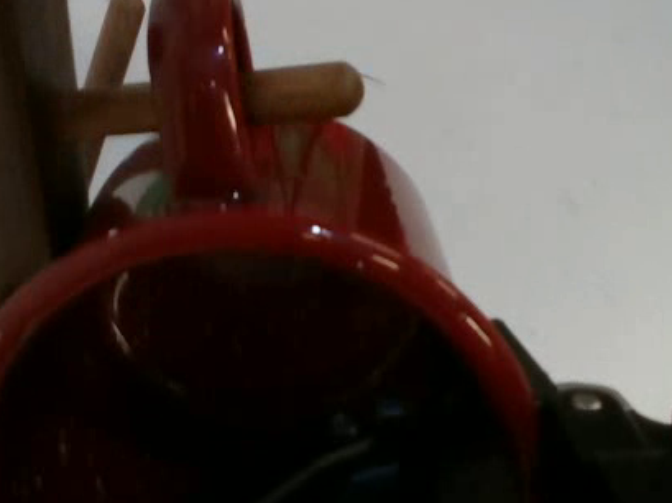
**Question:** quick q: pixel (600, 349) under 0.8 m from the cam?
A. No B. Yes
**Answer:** B

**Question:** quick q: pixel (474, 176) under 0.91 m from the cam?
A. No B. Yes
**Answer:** B

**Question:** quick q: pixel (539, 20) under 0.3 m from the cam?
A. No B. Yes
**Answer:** A

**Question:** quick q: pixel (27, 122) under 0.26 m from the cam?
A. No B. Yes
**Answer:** B

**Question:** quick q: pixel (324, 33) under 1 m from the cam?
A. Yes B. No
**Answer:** A

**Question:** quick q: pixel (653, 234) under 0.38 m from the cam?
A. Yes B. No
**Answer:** B

